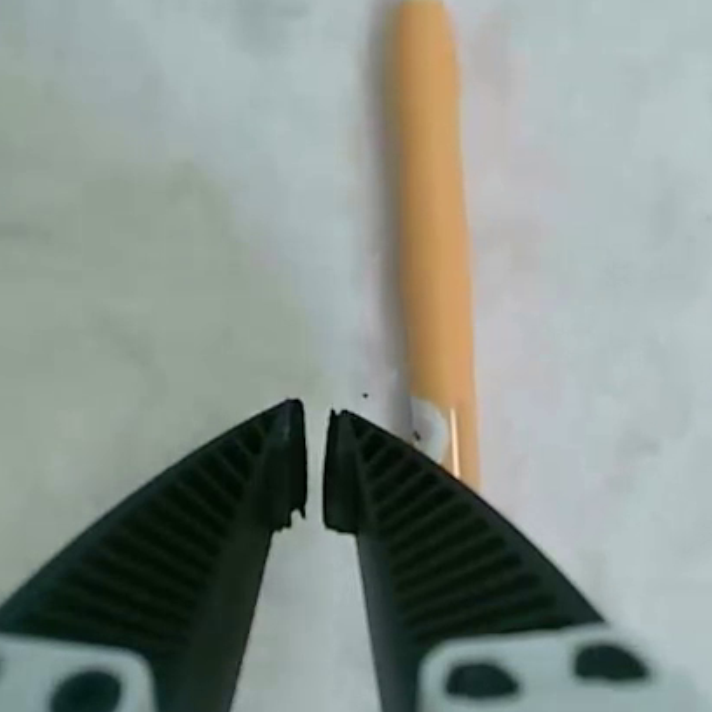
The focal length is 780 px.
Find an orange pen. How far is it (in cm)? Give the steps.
Pixel: (430, 212)
Opposite edges: (400, 229), (466, 225)
Size in the image = √((466 - 400)² + (229 - 225)²) = 66 px
Physical size ≈ 1.2 cm
Depth = focal length · physical size / size in the image = 780 · 1.2 / 66 = 14.2 cm
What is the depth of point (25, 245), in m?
0.14
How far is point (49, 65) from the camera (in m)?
0.14
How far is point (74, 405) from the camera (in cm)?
14.8
